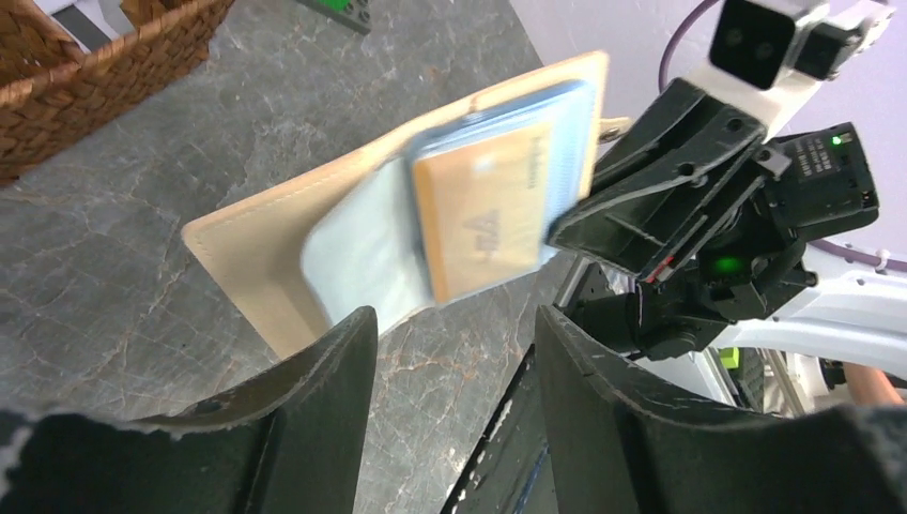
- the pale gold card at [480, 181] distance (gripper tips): 2.2 inches
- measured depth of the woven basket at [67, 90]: 6.5 inches
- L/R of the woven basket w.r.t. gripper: left
